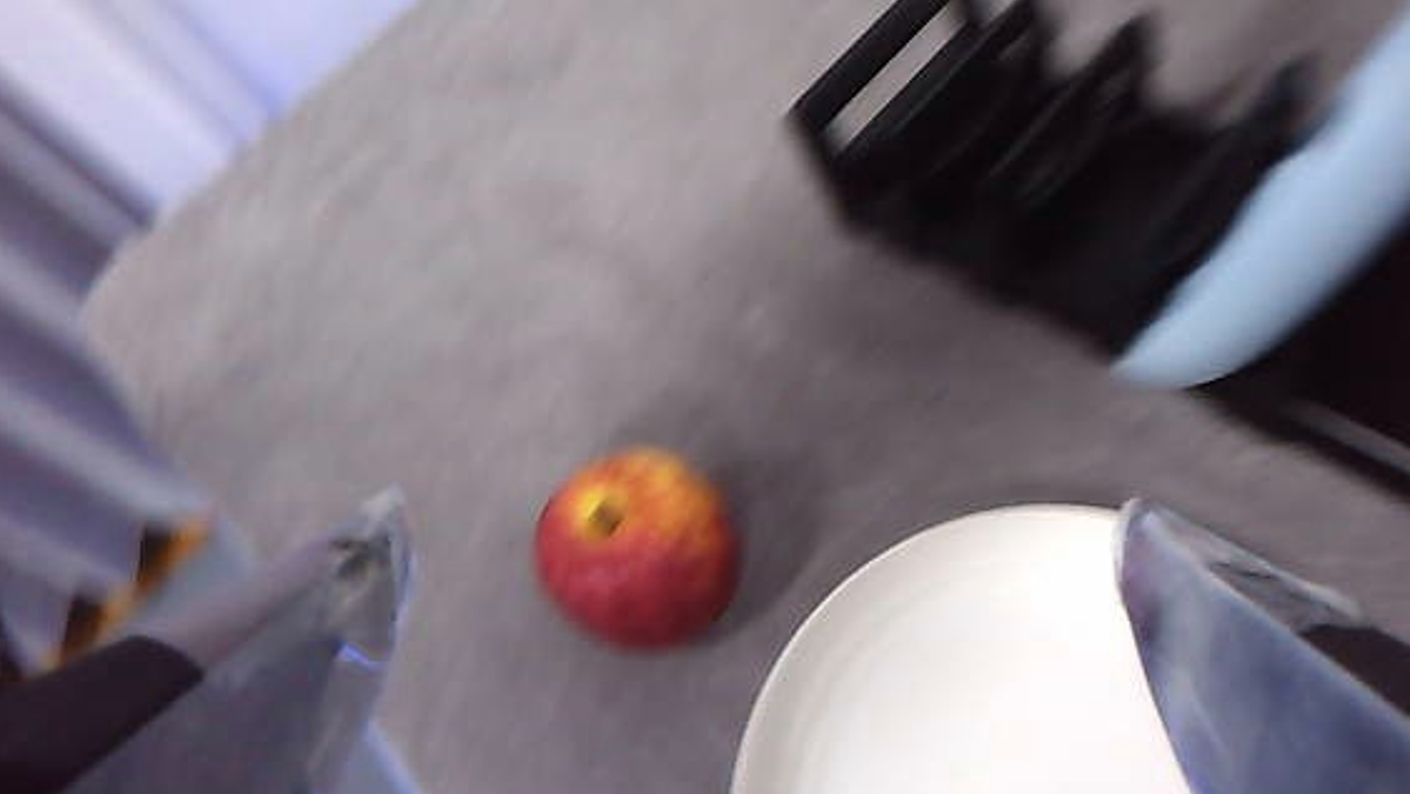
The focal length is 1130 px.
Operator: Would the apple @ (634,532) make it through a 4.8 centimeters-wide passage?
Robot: no
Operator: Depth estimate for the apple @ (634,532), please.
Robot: ~16.2 inches
